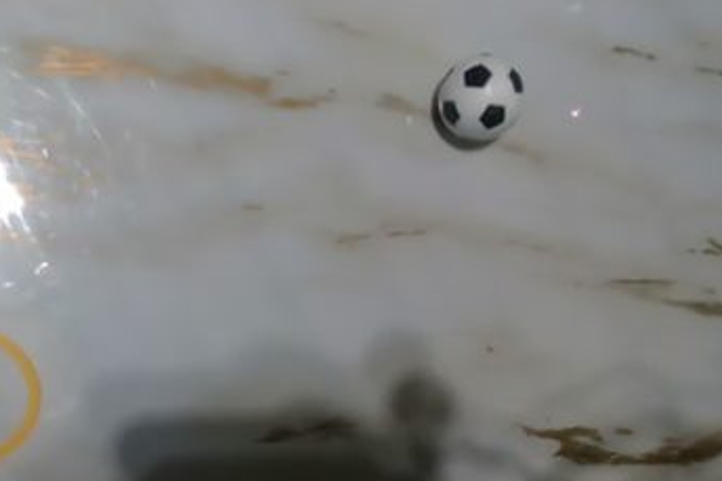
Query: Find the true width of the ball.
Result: 0.03 metres.
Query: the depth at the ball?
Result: 0.40 metres.
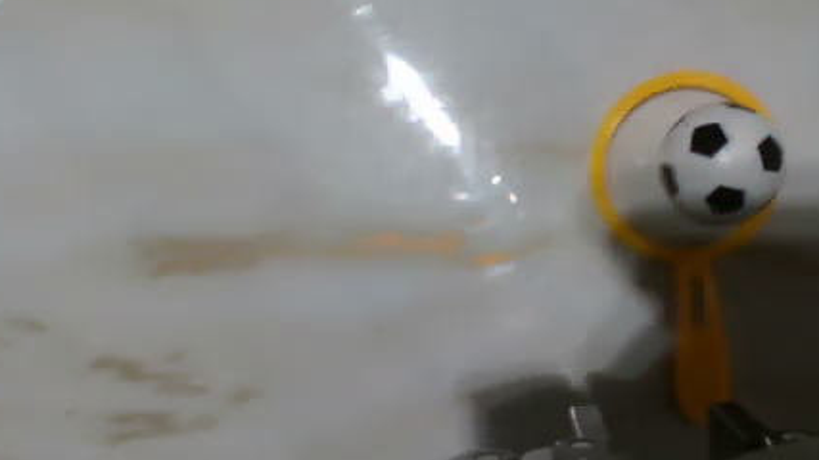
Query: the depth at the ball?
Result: 0.25 metres.
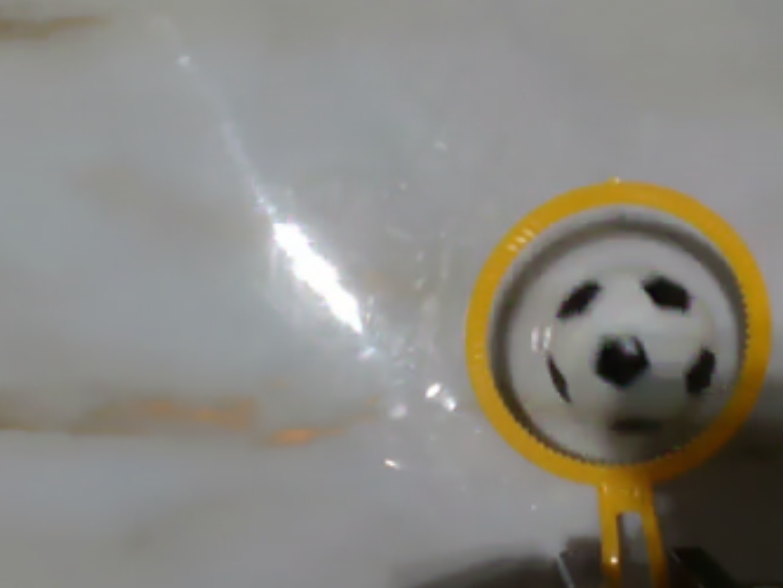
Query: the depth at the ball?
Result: 0.24 metres.
